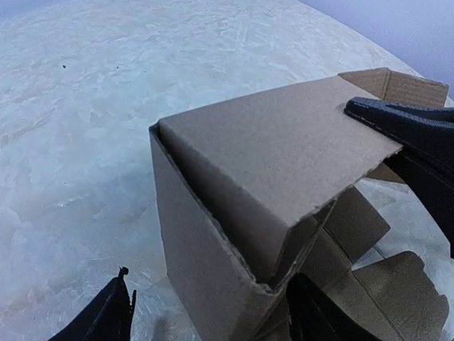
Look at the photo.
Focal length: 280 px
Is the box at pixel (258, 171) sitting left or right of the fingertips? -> The box at pixel (258, 171)? right.
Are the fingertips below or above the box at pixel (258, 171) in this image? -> The fingertips appear below the box at pixel (258, 171) in the image.
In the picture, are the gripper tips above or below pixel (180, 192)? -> In the picture, the gripper tips are below pixel (180, 192).
